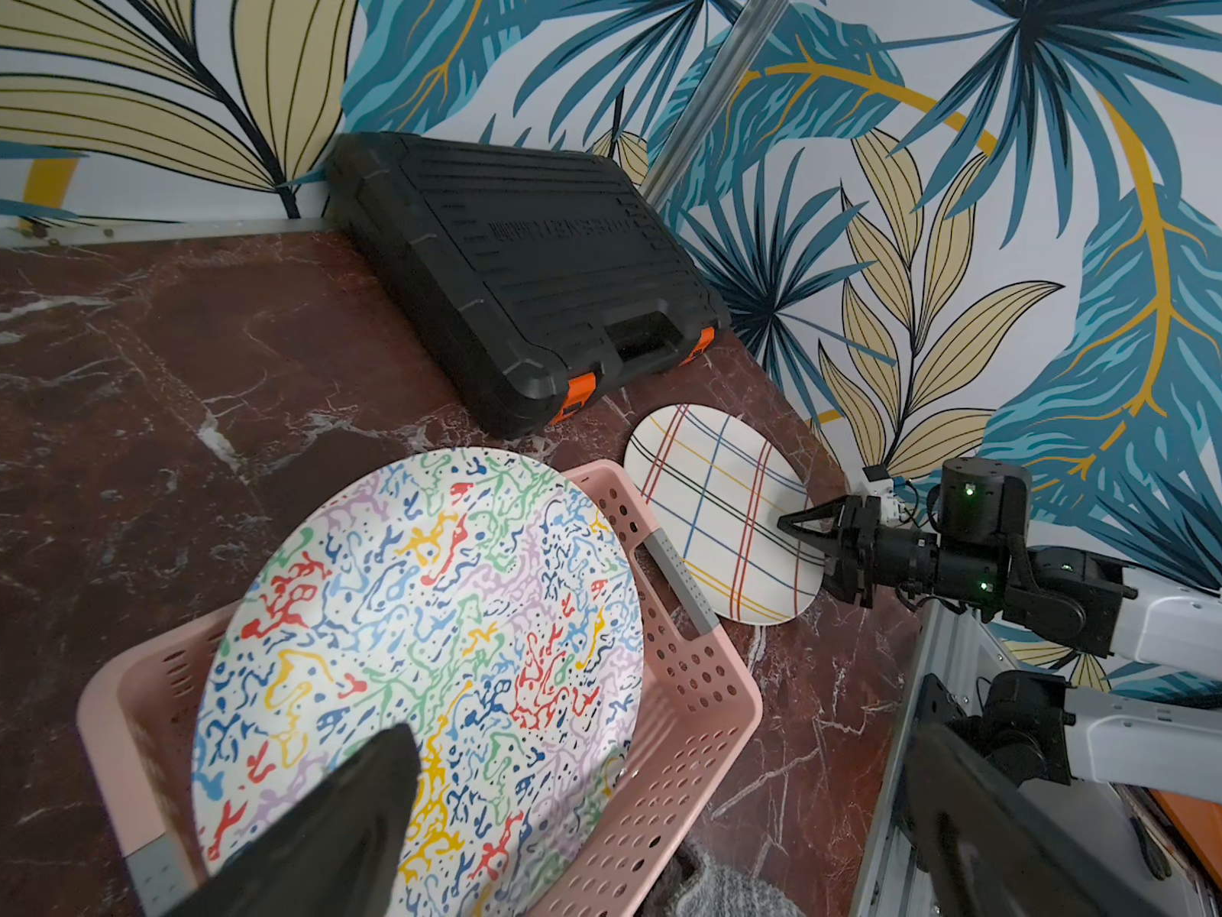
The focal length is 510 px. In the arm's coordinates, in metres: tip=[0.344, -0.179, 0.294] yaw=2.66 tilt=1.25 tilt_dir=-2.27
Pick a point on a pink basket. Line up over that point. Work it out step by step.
Pink basket: at (143, 695)
Where the gripper would land: (366, 866)
Offset right in the image ≈ -0.115 m
Offset up in the image ≈ 0.045 m
Image right, in the arm's axes = (cos(yaw), sin(yaw)) = (cos(2.66), sin(2.66)) = (-0.886, 0.463)
Image up, in the arm's axes = (-sin(yaw), cos(yaw)) = (-0.463, -0.886)
Move = offset right × image right + offset up × image up = -0.115 × (-0.886, 0.463) + 0.045 × (-0.463, -0.886) = (0.081, -0.093) m
New position = tip + move = (0.344, -0.179) + (0.081, -0.093) = (0.425, -0.272) m
Length of the move = √(0.081² + (-0.093)²) = 0.123 m
Lined up before moving (within 0.02 m)? 0.123 ≥ 0.02, so no
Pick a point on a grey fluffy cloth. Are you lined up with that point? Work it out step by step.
Grey fluffy cloth: at (698, 886)
Where the gripper would land: (366, 866)
Offset right in the image ≈ 0.191 m
Offset up in the image ≈ -0.004 m
Image right, in the arm's axes = (cos(yaw), sin(yaw)) = (cos(2.66), sin(2.66)) = (-0.886, 0.463)
Image up, in the arm's axes = (-sin(yaw), cos(yaw)) = (-0.463, -0.886)
Move = offset right × image right + offset up × image up = 0.191 × (-0.886, 0.463) + (-0.004) × (-0.463, -0.886) = (-0.167, 0.092) m
New position = tip + move = (0.344, -0.179) + (-0.167, 0.092) = (0.177, -0.087) m
Length of the move = √((-0.167)² + 0.092²) = 0.191 m
Lined up (within 0.02 m)? 0.191 ≥ 0.02, so no
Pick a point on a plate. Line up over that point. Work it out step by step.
Plate: at (444, 606)
Where the gripper would land: (366, 866)
Offset right in the image ≈ -0.010 m (as if seen from straight overhead; perspective puts the point's pixel right of the landing spot)
Offset up in the image ≈ 0.107 m
Image right, in the arm's axes = (cos(yaw), sin(yaw)) = (cos(2.66), sin(2.66)) = (-0.886, 0.463)
Image up, in the arm's axes = (-sin(yaw), cos(yaw)) = (-0.463, -0.886)
Move = offset right × image right + offset up × image up = -0.010 × (-0.886, 0.463) + 0.107 × (-0.463, -0.886) = (-0.041, -0.099) m
New position = tip + move = (0.344, -0.179) + (-0.041, -0.099) = (0.303, -0.278) m
Length of the move = √((-0.041)² + (-0.099)²) = 0.107 m
Lined up before moving (within 0.02 m)? 0.107 ≥ 0.02, so no
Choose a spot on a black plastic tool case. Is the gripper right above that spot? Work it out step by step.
Black plastic tool case: at (546, 284)
Where the gripper would land: (366, 866)
Offset right in the image ≈ 0.000 m
Offset up in the image ≈ 0.398 m
Image right, in the arm's axes = (cos(yaw), sin(yaw)) = (cos(2.66), sin(2.66)) = (-0.886, 0.463)
Image up, in the arm's axes = (-sin(yaw), cos(yaw)) = (-0.463, -0.886)
Move = offset right × image right + offset up × image up = 0.000 × (-0.886, 0.463) + 0.398 × (-0.463, -0.886) = (-0.184, -0.353) m
New position = tip + move = (0.344, -0.179) + (-0.184, -0.353) = (0.160, -0.532) m
Length of the move = √((-0.184)² + (-0.353)²) = 0.398 m
Lined up (within 0.02 m)? 0.398 ≥ 0.02, so no
